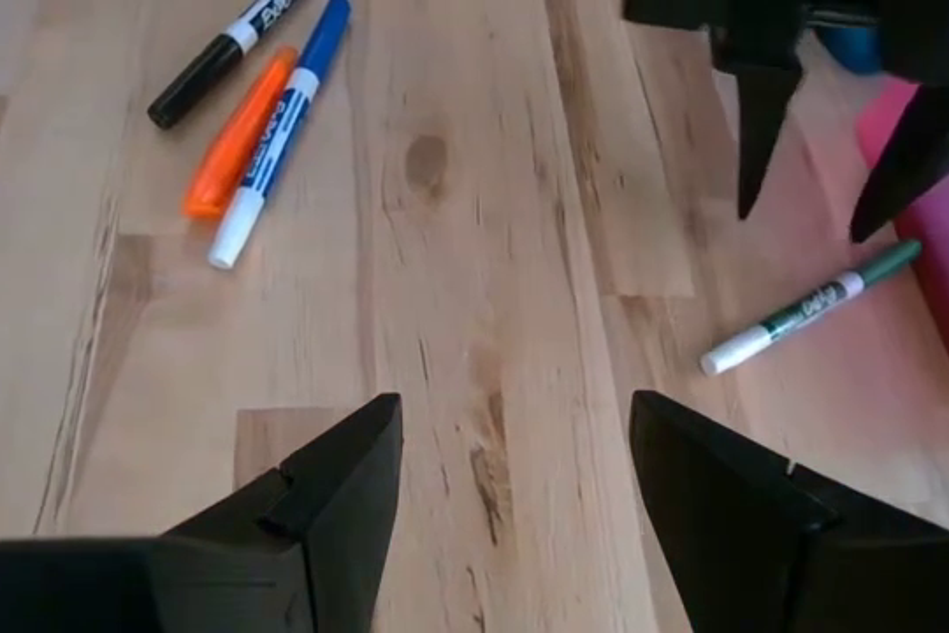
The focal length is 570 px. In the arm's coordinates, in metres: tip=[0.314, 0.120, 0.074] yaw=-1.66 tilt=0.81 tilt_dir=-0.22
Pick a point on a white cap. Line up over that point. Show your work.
White cap: pixel (735, 352)
Going straight down, the gripper lands at: (465, 482)
Offset right in the picture ≈ 0.105 m
Offset up in the picture ≈ 0.052 m
Picture right, in the arm's axes = (cos(yaw), sin(yaw)) = (cos(-1.66), sin(-1.66)) = (-0.089, -0.996)
Picture up, in the arm's axes = (-sin(yaw), cos(yaw)) = (0.996, -0.089)
Move = offset right × picture right + offset up × picture up = 0.105 × (-0.089, -0.996) + 0.052 × (0.996, -0.089) = (0.042, -0.109) m
Goal = tip + move = (0.314, 0.120) + (0.042, -0.109) = (0.356, 0.011) m
Distance to move = √(0.042² + (-0.109)²) = 0.117 m
Lined up before moving (within 0.02 m)? 0.117 ≥ 0.02, so no
